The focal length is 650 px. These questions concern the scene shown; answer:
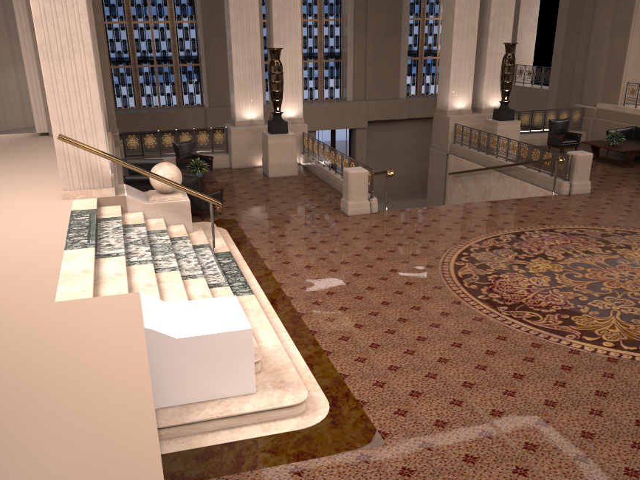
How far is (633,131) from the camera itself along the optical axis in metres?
17.6

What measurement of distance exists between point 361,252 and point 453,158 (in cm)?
854

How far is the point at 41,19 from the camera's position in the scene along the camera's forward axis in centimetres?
895

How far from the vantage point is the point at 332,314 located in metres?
7.98

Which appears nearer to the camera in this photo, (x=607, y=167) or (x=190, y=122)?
(x=607, y=167)

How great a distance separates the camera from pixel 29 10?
14.6 meters

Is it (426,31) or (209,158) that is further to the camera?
(426,31)

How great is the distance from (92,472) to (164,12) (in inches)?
823

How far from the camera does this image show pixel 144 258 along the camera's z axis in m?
7.93

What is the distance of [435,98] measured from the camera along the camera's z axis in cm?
2487

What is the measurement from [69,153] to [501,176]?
10022 mm

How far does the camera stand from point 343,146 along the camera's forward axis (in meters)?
24.8

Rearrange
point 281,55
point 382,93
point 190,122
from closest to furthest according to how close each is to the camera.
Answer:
point 281,55, point 190,122, point 382,93

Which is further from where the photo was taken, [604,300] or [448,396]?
[604,300]

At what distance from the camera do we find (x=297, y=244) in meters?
10.6

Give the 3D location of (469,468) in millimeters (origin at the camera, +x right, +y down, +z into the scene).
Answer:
(1209, 1835, 5080)

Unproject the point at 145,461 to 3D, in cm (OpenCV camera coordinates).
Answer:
(-102, 129, 367)

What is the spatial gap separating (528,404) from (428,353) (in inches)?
51.2

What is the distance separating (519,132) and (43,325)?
14207 mm

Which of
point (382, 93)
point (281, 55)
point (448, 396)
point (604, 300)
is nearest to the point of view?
point (448, 396)

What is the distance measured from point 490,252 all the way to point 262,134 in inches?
291

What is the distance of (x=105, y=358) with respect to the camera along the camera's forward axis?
490 centimetres

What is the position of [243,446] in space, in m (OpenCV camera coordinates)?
(-0.65, 1.75, 5.39)
